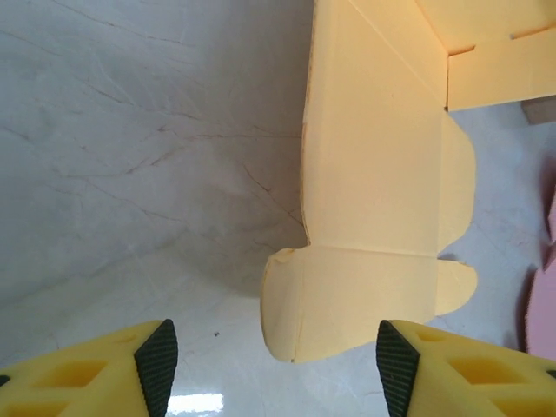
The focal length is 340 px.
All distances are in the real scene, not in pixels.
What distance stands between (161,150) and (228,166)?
0.088 feet

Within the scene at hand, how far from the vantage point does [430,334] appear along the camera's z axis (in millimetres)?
79

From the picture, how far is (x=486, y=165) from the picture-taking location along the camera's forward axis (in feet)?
0.894

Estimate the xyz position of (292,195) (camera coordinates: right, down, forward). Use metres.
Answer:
(0.009, -0.007, 0.152)

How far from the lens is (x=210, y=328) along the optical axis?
128 millimetres

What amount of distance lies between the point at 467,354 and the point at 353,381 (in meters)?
0.121

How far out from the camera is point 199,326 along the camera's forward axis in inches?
4.94

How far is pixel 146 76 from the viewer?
115 mm

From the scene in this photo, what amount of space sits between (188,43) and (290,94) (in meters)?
0.049

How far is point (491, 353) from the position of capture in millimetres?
69

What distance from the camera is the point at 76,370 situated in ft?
0.229

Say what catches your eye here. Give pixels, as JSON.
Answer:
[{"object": "paper box", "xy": [373, 200]}]

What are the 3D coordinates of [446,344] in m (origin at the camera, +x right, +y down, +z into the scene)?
(0.037, 0.029, 0.073)

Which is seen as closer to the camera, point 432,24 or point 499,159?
point 432,24

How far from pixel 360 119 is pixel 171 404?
0.459ft

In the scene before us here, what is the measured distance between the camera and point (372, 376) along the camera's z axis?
184 millimetres

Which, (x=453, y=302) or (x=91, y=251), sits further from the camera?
(x=453, y=302)

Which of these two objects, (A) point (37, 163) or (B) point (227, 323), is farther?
(B) point (227, 323)
